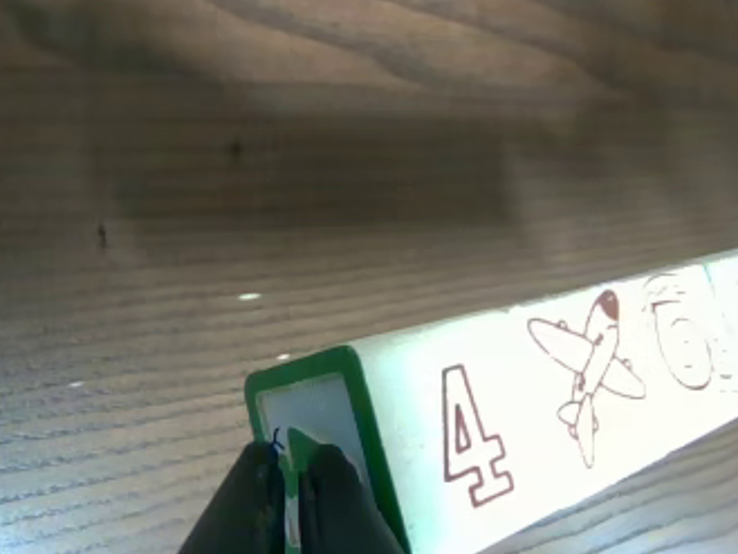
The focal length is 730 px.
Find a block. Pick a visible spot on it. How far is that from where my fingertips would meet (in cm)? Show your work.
Where the fingertips would meet: pixel (287, 482), depth ≈ 9.5 cm
Block: pixel (501, 409), depth ≈ 10.2 cm
Ahead = object depth - fingertip depth = 10.2 - 9.5 = 0.7 cm
Right of the fingertips ≈ 3.0 cm
Down from the fingertips ≈ -0.8 cm
Distance = √(ahead² + right² + down²) = √(0.7² + 3.0² + (-0.8)²) = 3.2 cm
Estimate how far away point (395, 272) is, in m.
0.198
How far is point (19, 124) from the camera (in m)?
0.148
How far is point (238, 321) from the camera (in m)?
0.173
